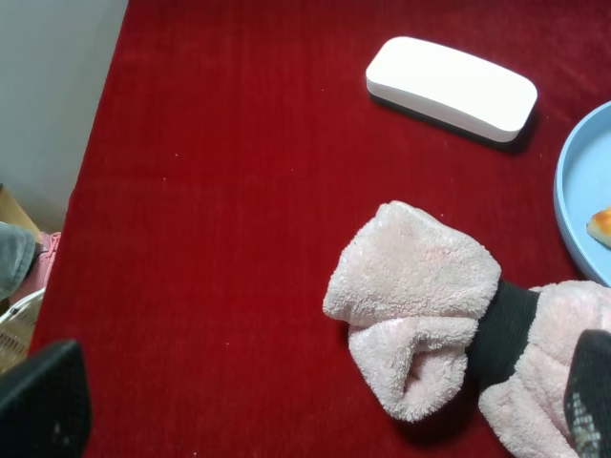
| the plate at (582,183) distance (gripper tips) | 405 millimeters |
